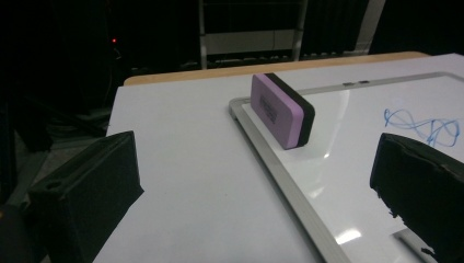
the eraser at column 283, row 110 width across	57 mm.
